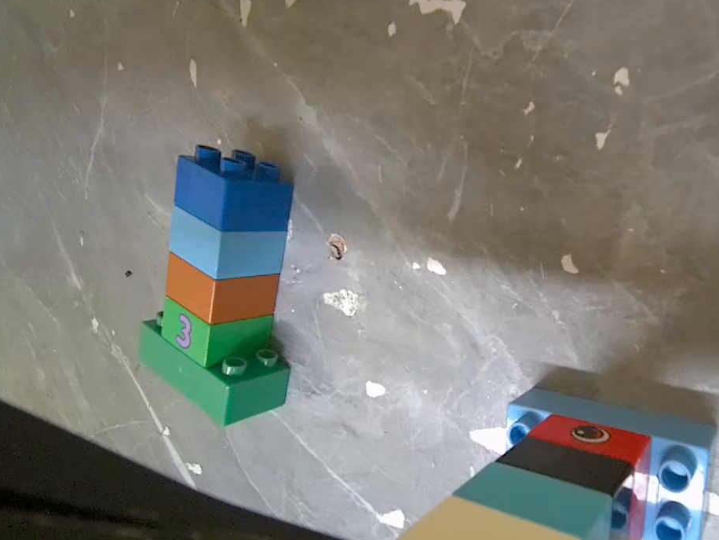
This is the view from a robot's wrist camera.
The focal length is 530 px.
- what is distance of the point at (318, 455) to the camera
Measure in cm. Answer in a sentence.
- The distance between the lens and the point at (318, 455) is 23.1 centimetres.
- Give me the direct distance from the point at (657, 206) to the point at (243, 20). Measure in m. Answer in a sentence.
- The direct distance between the point at (657, 206) and the point at (243, 20) works out to 0.168 metres.
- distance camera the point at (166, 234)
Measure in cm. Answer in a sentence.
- The point at (166, 234) appears at a camera distance of 27.4 centimetres.
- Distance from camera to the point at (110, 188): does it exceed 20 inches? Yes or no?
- No
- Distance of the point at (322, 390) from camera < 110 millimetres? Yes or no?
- No
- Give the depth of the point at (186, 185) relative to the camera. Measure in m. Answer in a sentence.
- From where the picture was taken, the point at (186, 185) is about 0.221 metres away.
